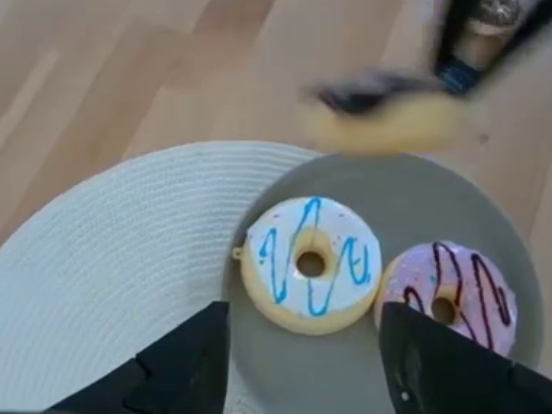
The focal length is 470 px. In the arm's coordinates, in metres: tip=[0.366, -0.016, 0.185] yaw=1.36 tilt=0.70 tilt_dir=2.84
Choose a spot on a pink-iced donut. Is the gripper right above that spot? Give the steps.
Pink-iced donut: pixel (451, 297)
Going straight down, the gripper lands at: (250, 376)
Offset right in the picture ≈ 0.117 m
Offset up in the picture ≈ 0.044 m
Picture right, in the arm's axes = (cos(yaw), sin(yaw)) = (cos(1.36), sin(1.36)) = (0.209, 0.978)
Picture up, in the arm's axes = (-sin(yaw), cos(yaw)) = (-0.978, 0.209)
Move = offset right × picture right + offset up × picture up = 0.117 × (0.209, 0.978) + 0.044 × (-0.978, 0.209) = (-0.019, 0.124) m
New position = tip + move = (0.366, -0.016) + (-0.019, 0.124) = (0.347, 0.108) m
Distance to move = √((-0.019)² + 0.124²) = 0.125 m
Lined up (within 0.02 m)? 0.125 ≥ 0.02, so no
